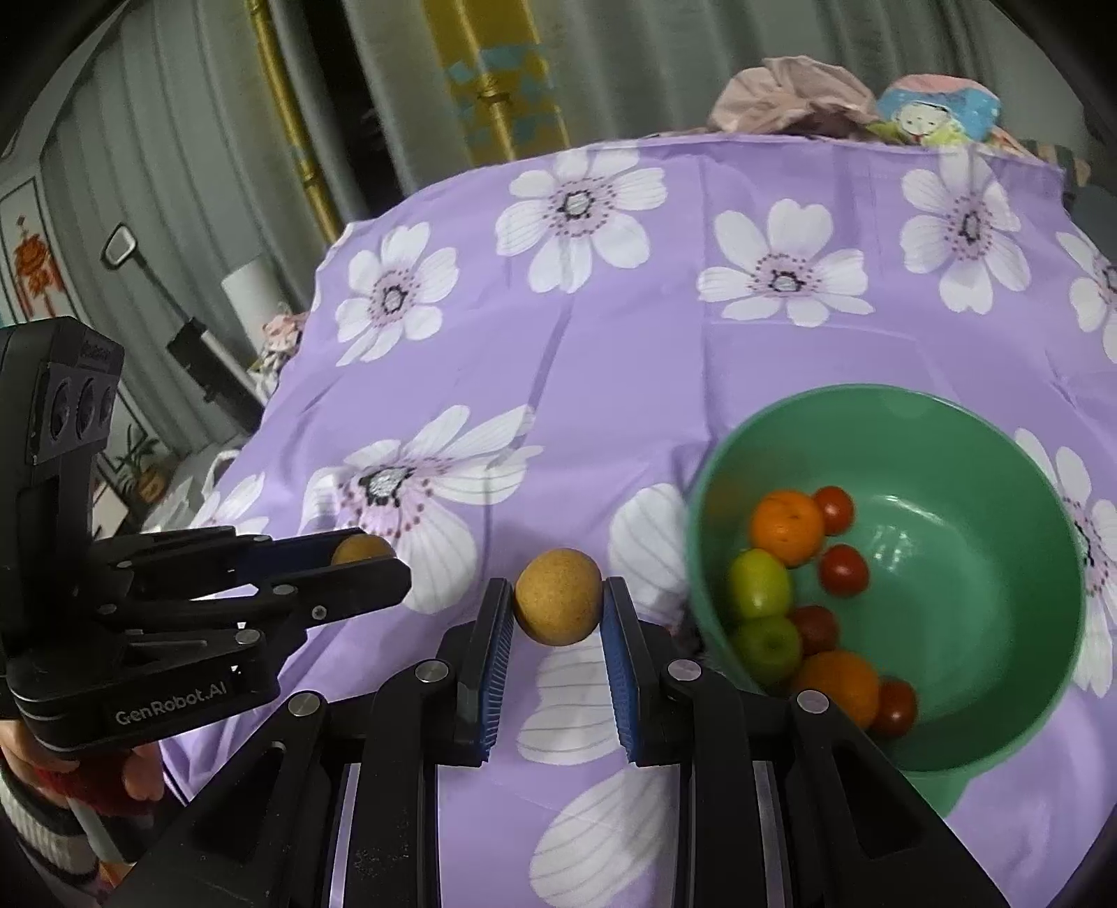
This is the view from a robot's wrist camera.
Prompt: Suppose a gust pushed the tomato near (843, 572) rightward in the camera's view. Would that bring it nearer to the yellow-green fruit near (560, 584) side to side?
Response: No.

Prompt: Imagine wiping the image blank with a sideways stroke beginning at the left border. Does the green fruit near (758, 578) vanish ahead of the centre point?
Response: No.

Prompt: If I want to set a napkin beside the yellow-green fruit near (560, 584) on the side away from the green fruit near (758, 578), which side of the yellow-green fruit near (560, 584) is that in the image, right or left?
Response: Left.

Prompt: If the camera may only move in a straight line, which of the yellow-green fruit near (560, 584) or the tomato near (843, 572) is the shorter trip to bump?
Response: The yellow-green fruit.

